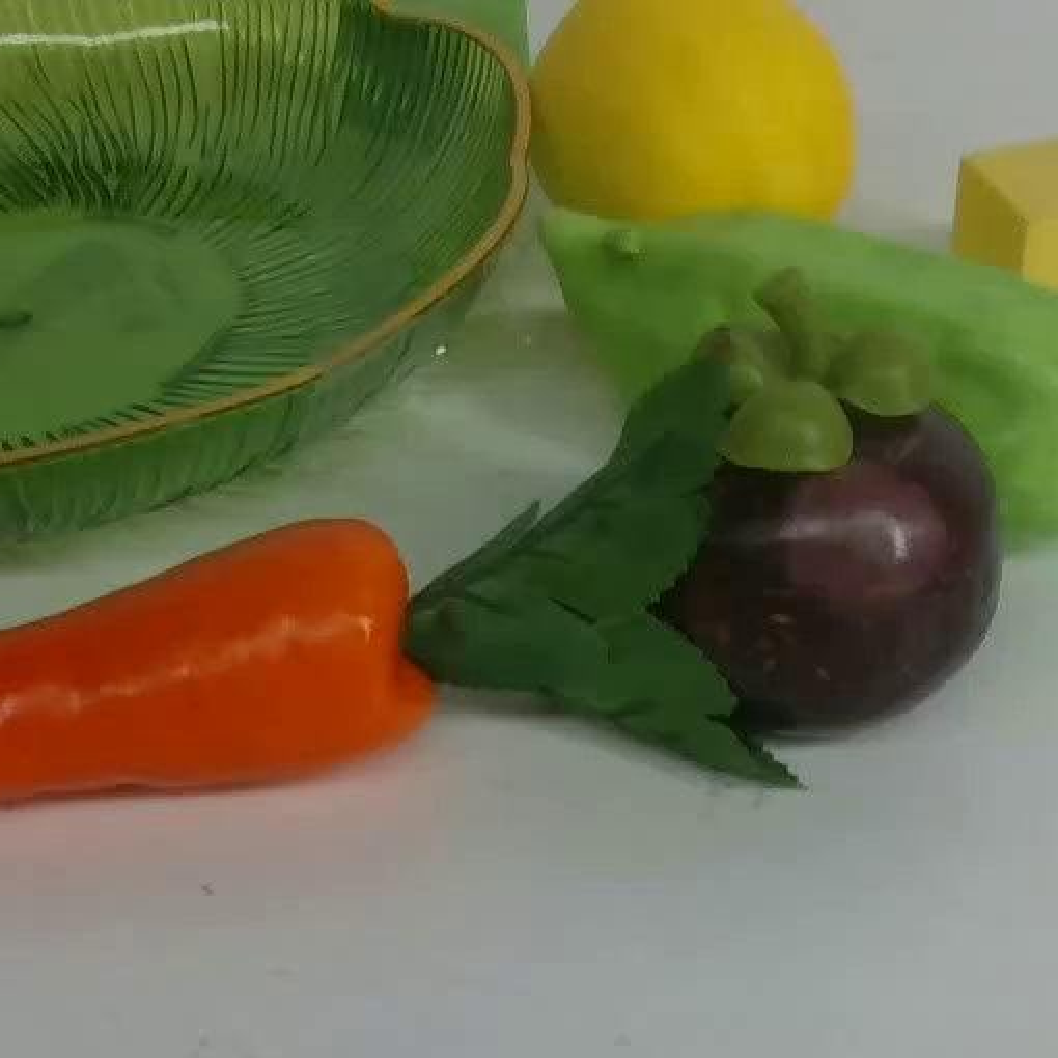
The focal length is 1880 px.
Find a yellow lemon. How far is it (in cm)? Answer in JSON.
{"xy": [695, 117], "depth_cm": 39.7}
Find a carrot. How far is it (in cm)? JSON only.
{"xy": [225, 677], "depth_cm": 30.0}
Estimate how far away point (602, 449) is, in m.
0.391
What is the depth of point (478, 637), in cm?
30.9
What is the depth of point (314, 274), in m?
0.445
